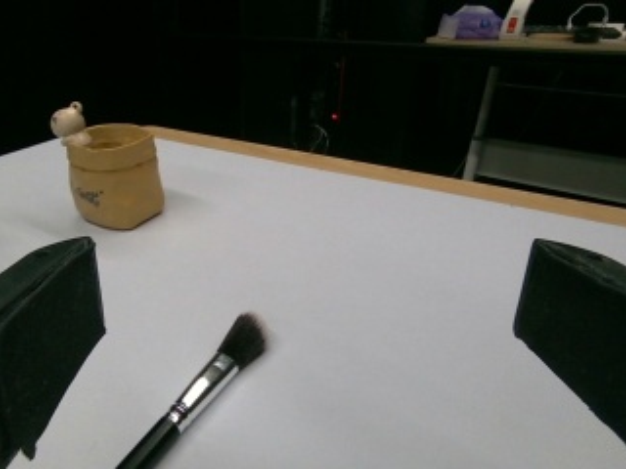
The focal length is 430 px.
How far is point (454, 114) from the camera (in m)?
1.680
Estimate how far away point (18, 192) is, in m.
0.459
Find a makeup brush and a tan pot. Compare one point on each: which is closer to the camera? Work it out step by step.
Makeup brush: pixel (239, 350), depth ≈ 23.2 cm
Tan pot: pixel (112, 165), depth ≈ 34.9 cm
Comparison: 23.2 < 34.9
Closer to the camera: makeup brush
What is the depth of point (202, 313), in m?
0.279
